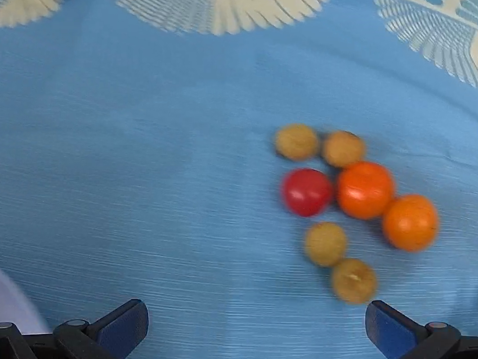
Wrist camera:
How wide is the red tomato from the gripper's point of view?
roughly 3.2 centimetres
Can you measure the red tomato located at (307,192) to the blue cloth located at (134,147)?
roughly 11.9 centimetres
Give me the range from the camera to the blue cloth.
roughly 21.3 centimetres
